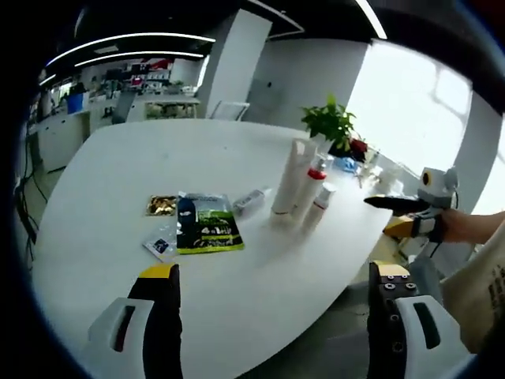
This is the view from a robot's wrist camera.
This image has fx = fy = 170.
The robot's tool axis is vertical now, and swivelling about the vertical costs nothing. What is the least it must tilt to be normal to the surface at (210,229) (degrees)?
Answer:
1
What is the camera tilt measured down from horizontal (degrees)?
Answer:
32
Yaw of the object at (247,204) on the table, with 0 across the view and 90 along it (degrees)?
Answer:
56
